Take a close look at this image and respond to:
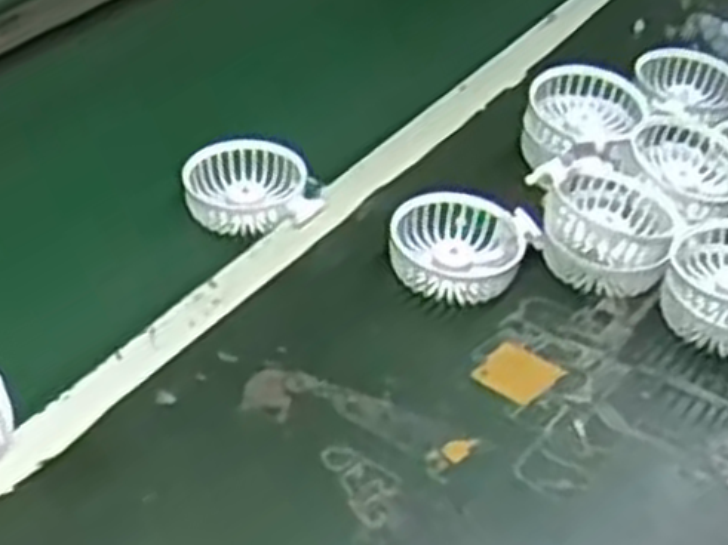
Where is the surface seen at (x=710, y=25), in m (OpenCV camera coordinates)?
(0.320, -0.227, 1.097)

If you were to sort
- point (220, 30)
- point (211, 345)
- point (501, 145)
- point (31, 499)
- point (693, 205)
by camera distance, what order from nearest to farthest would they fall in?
point (31, 499)
point (211, 345)
point (693, 205)
point (501, 145)
point (220, 30)

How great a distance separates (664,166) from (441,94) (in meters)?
0.24

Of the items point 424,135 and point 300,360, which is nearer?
point 300,360

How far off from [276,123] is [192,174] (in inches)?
4.70

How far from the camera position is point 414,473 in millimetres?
653

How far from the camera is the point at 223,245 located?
821 mm

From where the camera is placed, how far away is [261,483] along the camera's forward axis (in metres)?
0.64

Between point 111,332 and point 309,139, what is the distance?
0.847ft

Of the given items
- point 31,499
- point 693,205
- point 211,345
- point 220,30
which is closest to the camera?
point 31,499

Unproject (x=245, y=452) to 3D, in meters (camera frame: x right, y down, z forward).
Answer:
(-0.067, 0.102, 0.657)

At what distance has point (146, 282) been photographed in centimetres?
79.2

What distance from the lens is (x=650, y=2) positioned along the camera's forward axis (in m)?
1.10

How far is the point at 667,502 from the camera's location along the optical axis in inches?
25.57

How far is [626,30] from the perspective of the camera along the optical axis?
1084 millimetres

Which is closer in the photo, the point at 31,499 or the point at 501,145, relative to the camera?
the point at 31,499

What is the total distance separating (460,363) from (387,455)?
0.10 m

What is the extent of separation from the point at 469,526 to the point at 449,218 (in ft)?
0.84

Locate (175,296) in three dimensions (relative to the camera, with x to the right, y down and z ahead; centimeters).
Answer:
(-12.4, 1.6, 76.7)

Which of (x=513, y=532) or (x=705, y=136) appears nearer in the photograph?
(x=513, y=532)

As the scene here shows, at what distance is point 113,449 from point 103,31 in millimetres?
545

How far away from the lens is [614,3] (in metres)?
1.08

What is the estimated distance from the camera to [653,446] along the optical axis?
27.03 inches
